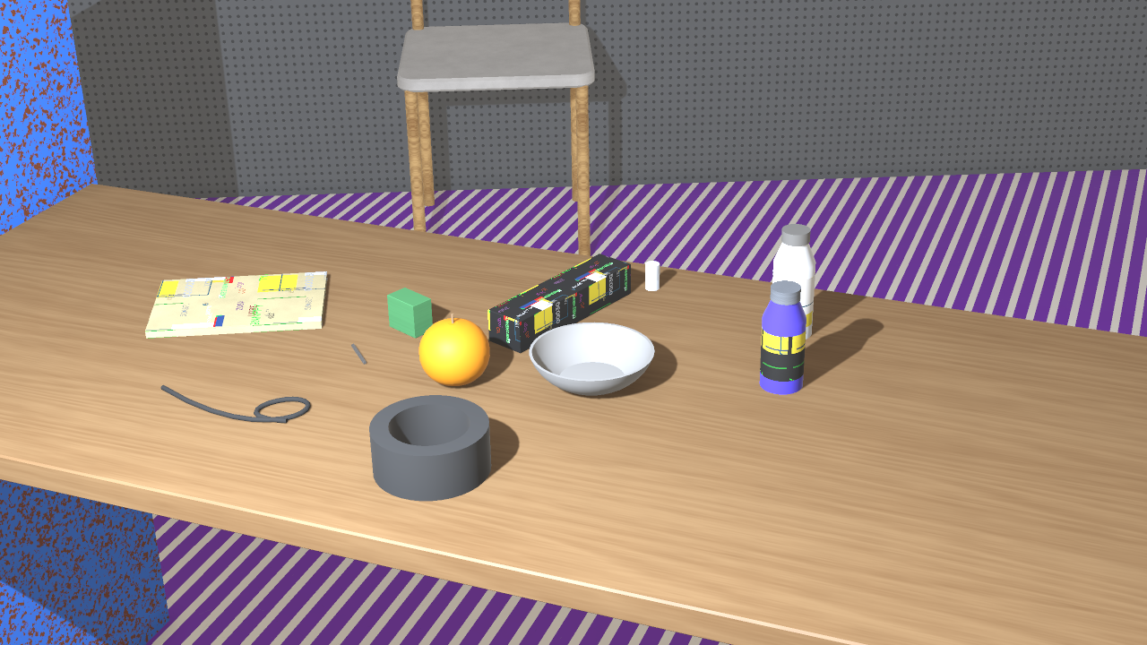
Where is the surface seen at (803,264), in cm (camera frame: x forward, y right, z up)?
(165.7, 24.3, 6.1)

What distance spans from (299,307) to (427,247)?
22.2 cm

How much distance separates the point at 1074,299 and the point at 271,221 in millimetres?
2079

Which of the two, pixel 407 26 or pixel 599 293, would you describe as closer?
pixel 599 293

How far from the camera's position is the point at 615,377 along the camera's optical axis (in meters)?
1.556

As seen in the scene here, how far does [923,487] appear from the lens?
1434 mm

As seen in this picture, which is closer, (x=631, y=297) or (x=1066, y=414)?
(x=1066, y=414)

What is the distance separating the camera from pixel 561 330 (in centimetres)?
165.5

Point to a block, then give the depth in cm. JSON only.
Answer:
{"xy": [409, 312], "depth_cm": 170.6}

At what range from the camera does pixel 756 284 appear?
182.4cm

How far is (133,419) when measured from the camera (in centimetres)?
157.0

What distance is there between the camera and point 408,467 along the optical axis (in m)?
1.415

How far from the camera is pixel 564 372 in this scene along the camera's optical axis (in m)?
1.634

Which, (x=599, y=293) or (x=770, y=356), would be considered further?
(x=599, y=293)

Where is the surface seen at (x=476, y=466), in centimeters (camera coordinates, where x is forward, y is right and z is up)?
(143.8, -8.9, -13.2)

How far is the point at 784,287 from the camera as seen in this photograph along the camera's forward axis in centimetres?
156.2

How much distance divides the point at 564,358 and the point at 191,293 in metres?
0.465

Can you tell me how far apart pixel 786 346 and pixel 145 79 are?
9.061 ft

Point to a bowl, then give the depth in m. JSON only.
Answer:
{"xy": [591, 356], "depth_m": 1.656}
